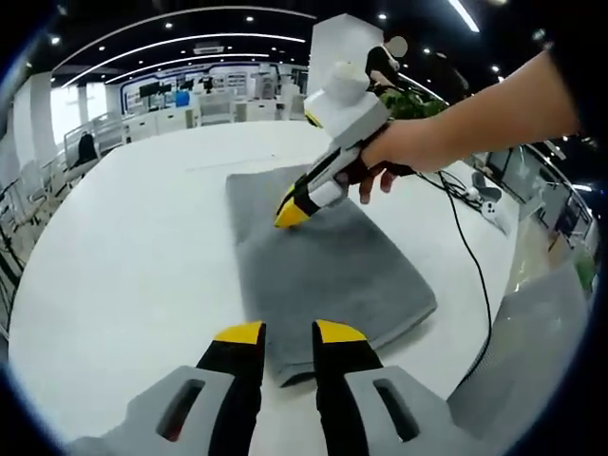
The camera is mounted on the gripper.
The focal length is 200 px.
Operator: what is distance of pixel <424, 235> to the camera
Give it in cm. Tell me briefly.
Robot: Along the camera's viewing axis, pixel <424, 235> is 31.2cm out.
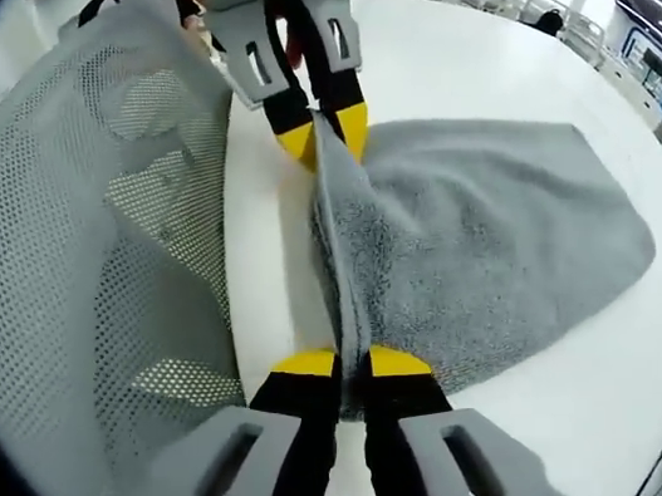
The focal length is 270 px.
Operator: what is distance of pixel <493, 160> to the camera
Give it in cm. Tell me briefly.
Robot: Along the camera's viewing axis, pixel <493, 160> is 17.7cm out.
